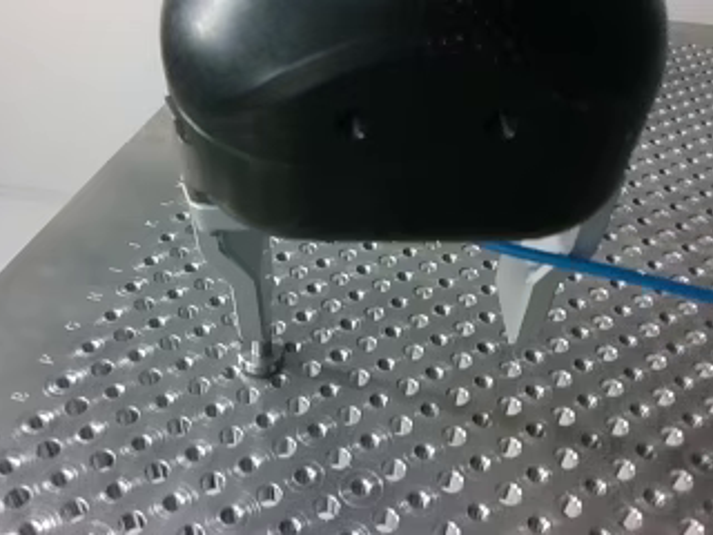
[request] Can you tell how far point (368,400) is from the camera in centimetres?
[reply] 26.5
[request] please estimate depth for point (292,451)
In centimetres, please.
[reply] 24.4
[request] Point (520,433) is how far from point (292,451) in centimetres?
[reply] 8.6
[request] What's the z-distance of point (210,391) from the camera in centimetres?
[reply] 26.3
[request] depth of point (676,339)
In centimetres, please.
[reply] 30.4
